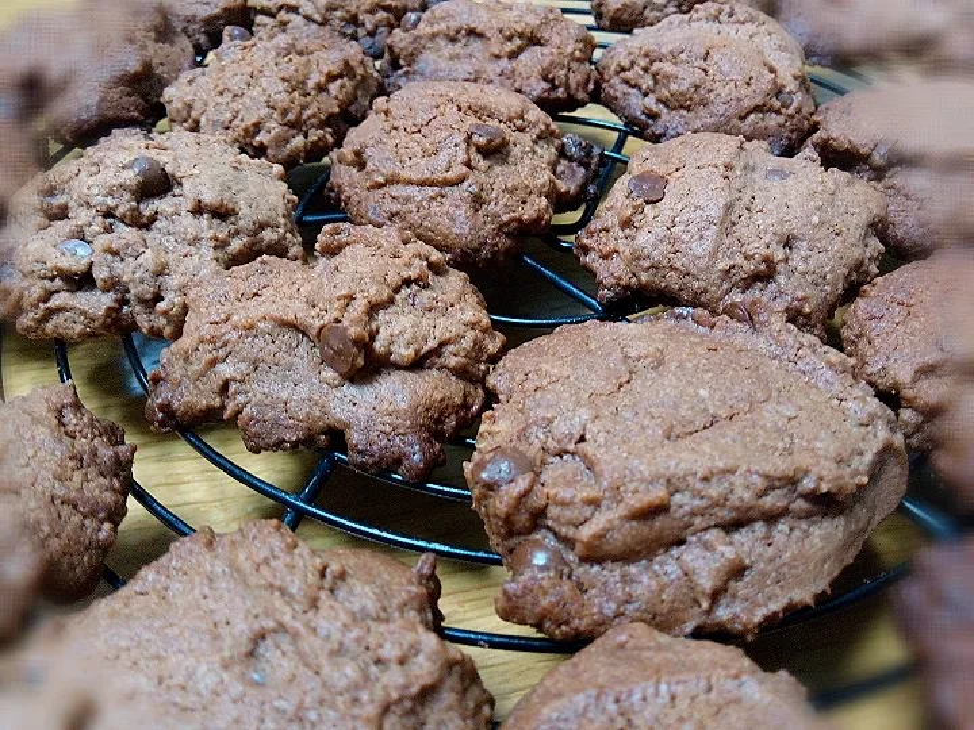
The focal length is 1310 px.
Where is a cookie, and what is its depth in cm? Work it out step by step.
Location: (282, 638)
Opposite edges: (71, 618), (472, 663)
Apparent size = √((472 − 71)² + (663 − 618)²) = 404 px
Actual size ≈ 5.6 cm
Depth = focal length × actual size / apparent size = 1310 × 5.6 / 404 = 18.2 cm
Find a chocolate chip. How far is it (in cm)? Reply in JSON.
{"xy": [503, 467], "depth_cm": 20.0}
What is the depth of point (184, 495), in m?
0.241
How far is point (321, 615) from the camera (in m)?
0.182
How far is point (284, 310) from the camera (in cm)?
21.9
